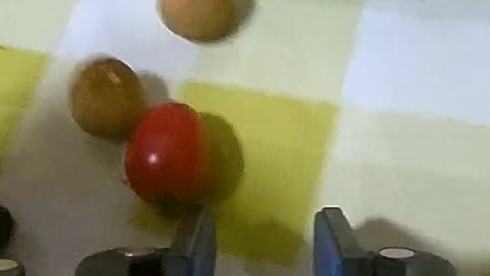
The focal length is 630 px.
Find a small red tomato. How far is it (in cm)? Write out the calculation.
Position in the image: (164, 154)
Edge pixels: (166, 102), (166, 200)
Size in pixels = 200 − 102 = 98 px
Physical size ≈ 2.8 cm
Distance = focal length × physical size / size in pixels = 630 × 2.8 / 98 = 18.0 cm
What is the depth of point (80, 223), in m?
0.197
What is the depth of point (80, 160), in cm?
21.0
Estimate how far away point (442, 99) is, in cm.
19.9
